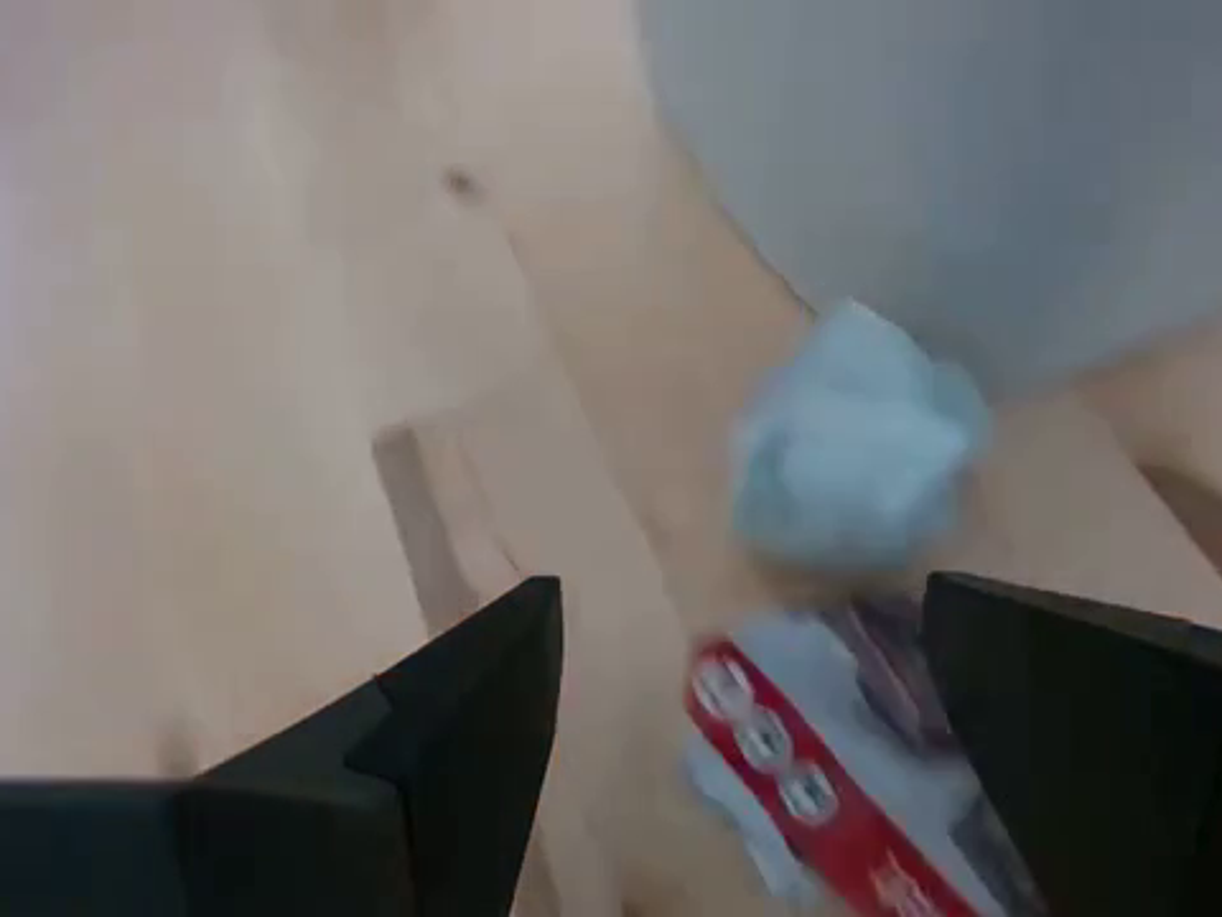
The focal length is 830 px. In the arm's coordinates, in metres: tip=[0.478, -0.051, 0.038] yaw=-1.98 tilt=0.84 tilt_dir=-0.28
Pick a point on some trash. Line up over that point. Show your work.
Trash: at (859, 454)
Going straight down, the gripper lands at: (755, 655)
Offset right in the picture ~ 0.017 m
Offset up in the picture ~ 0.021 m
Picture right, in the arm's axes = (cos(yaw), sin(yaw)) = (cos(-1.98), sin(-1.98)) = (-0.398, -0.917)
Picture up, in the arm's axes = (-sin(yaw), cos(yaw)) = (0.917, -0.398)
Move = offset right * picture right + offset up * picture up = 0.017 * (-0.398, -0.917) + 0.021 * (0.917, -0.398) = (0.012, -0.024) m
Goal = tip + move = (0.478, -0.051) + (0.012, -0.024) = (0.490, -0.075) m
Length of the move = sqrt(0.012**2 + (-0.024)**2) = 0.027 m
Lined up to begin with (within 0.02 m)? 0.027 >= 0.02, so no
